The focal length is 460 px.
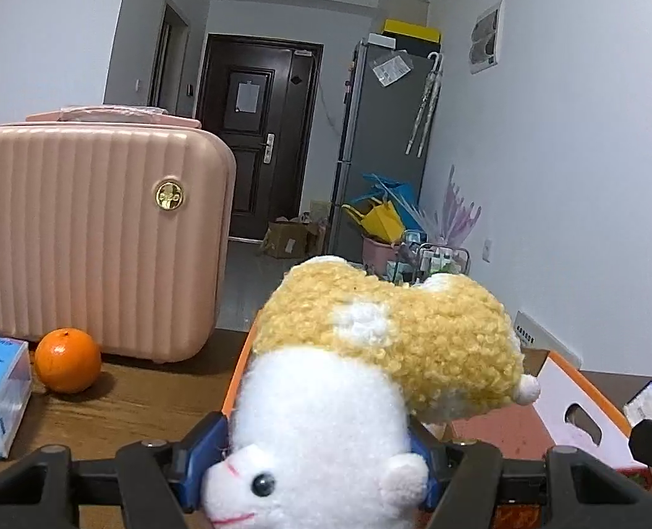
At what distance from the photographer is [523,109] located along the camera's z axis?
1.68m

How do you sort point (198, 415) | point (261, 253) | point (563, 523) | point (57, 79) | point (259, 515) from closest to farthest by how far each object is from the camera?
1. point (563, 523)
2. point (259, 515)
3. point (198, 415)
4. point (57, 79)
5. point (261, 253)

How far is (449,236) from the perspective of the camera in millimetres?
2366

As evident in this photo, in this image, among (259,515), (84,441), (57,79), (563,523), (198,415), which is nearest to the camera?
(563,523)

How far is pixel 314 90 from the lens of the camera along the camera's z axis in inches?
178.57

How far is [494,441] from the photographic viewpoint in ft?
1.07

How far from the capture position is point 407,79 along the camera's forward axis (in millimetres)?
2866

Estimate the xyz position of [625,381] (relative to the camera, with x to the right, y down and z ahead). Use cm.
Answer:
(47.2, 17.2, 59.8)

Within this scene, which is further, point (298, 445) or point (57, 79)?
point (57, 79)

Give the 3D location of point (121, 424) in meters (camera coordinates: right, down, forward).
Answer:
(-0.169, 0.130, 0.339)

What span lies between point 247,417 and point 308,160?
4748mm

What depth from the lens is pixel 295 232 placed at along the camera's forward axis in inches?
169.48

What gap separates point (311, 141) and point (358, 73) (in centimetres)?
186.6

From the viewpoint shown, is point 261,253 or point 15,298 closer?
point 15,298

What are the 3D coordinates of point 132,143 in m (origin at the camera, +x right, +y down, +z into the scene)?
(-0.173, -0.113, 0.383)

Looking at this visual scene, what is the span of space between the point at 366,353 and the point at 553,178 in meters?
1.54

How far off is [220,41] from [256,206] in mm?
1829

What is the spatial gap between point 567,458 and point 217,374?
409mm

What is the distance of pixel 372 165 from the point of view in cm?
299.7

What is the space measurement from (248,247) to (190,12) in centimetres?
239.4

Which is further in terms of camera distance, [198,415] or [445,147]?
[445,147]

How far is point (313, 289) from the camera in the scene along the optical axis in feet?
0.50

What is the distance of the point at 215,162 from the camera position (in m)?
0.40
